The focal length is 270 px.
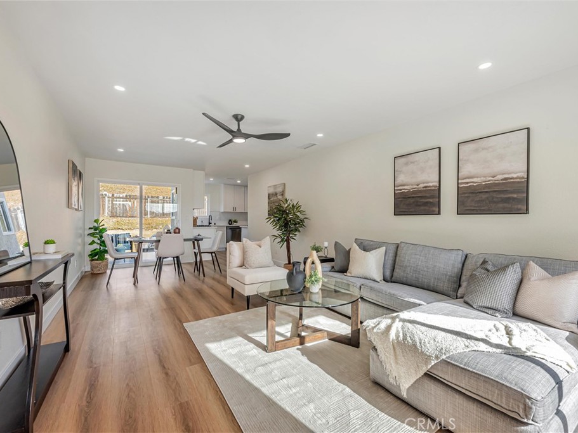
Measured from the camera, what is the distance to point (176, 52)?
7.17ft

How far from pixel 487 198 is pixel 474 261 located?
718 mm

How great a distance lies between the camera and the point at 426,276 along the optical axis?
295cm

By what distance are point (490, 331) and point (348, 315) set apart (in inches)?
65.2

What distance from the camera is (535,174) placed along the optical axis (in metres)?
2.58

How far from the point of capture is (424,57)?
88.5 inches

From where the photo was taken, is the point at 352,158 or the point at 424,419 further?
the point at 352,158

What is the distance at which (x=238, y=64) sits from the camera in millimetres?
2367

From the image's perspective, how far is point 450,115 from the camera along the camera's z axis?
324 cm

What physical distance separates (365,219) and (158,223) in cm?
534

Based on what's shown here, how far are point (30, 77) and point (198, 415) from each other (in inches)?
122

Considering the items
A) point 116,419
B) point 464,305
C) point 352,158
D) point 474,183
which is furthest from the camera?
point 352,158

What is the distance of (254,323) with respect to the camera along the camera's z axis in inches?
119

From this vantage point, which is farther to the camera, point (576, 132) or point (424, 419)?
point (576, 132)

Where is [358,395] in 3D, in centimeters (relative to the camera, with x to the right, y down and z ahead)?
(47, 121, 182)

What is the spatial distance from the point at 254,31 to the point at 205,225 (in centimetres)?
819

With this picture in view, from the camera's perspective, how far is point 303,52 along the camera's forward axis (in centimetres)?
220

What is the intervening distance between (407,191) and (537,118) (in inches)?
58.3

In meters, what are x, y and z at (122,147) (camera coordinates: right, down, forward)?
(-3.13, -1.30, 5.10)

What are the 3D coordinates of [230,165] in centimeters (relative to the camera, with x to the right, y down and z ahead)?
(-145, -126, 673)

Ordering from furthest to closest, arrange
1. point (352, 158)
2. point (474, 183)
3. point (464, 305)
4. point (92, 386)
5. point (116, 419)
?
point (352, 158) > point (474, 183) > point (464, 305) > point (92, 386) > point (116, 419)

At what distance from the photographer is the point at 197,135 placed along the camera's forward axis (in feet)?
14.2
